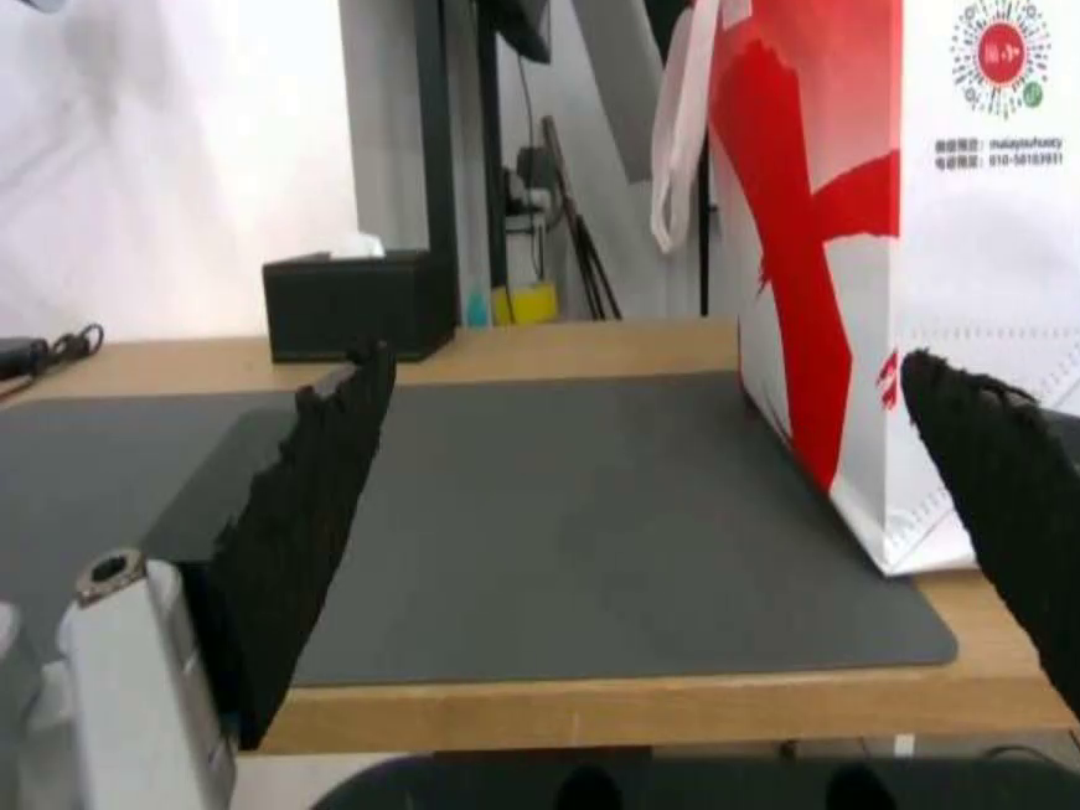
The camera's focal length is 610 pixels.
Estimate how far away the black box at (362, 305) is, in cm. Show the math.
True size ≈ 22.5 cm
Endpoints: (267, 307), (457, 305)
Size in the image = √((457 - 267)² + (307 - 305)²) = 190 px
Depth = focal length × true size / size in the image = 610 × 22.5 / 190 = 72.2 cm
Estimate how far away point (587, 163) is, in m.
2.849
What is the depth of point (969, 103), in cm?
27.8
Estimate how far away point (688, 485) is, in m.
0.408
